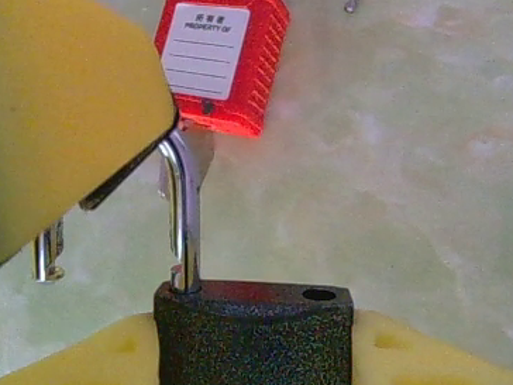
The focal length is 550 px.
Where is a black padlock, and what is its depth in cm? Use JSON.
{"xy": [255, 384], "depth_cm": 8.1}
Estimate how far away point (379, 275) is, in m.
0.160
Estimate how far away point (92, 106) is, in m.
0.064
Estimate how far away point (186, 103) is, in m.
0.172
